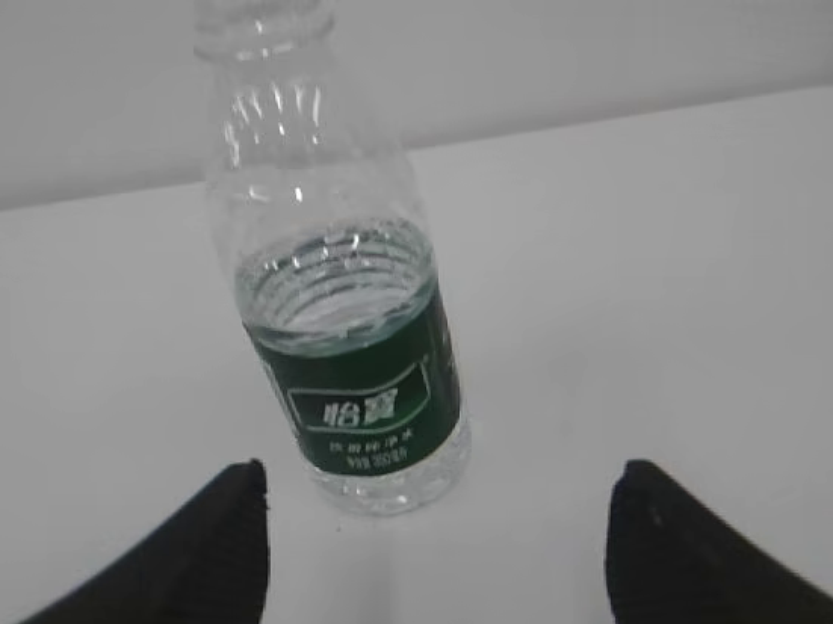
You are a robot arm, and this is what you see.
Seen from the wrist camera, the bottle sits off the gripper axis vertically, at 25 mm up.
